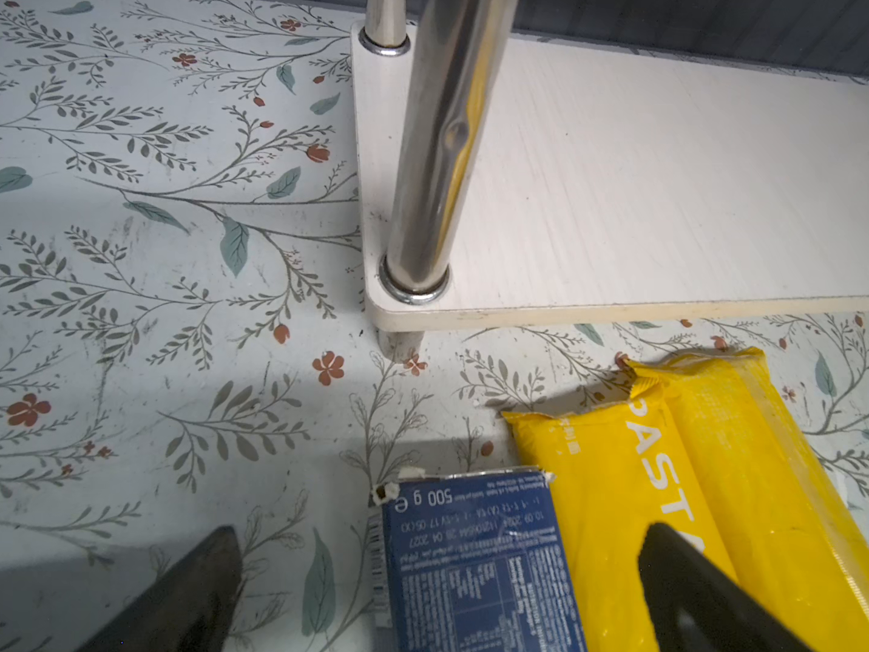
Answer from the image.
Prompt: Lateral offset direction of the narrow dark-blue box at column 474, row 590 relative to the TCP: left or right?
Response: right

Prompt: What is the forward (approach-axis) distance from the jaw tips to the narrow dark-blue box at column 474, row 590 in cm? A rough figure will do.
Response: 3

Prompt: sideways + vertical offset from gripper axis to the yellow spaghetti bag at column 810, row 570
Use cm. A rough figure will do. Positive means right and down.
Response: (16, 9)

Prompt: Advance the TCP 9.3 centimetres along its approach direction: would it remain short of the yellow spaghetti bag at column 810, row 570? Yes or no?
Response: no

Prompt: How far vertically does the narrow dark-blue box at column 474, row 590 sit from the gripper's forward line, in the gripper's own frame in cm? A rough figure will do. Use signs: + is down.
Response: 6

